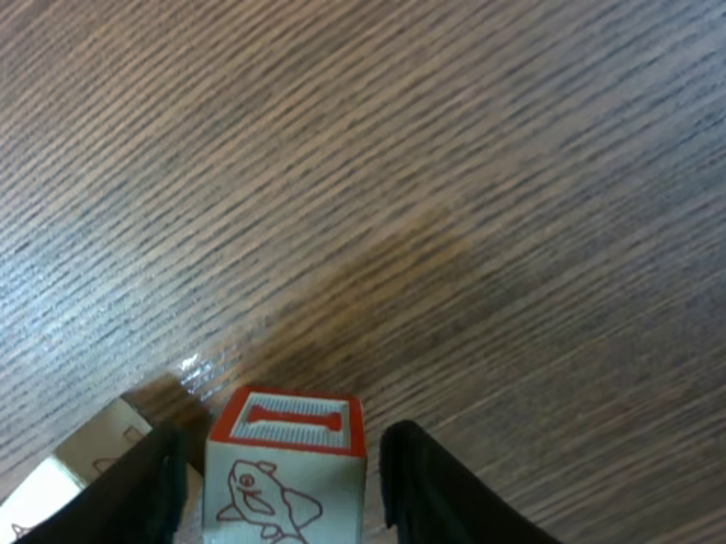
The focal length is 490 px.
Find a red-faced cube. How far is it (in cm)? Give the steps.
Location: (285, 445)
Edge pixels: (206, 465), (365, 465)
Apparent span = 365 − 206 = 159 px
Real span ≈ 2.9 cm
Depth = focal length × real span ÷ apparent span = 490 × 2.9 ÷ 159 = 8.9 cm
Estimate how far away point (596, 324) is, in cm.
10.8
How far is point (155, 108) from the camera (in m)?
0.11
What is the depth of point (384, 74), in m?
0.11
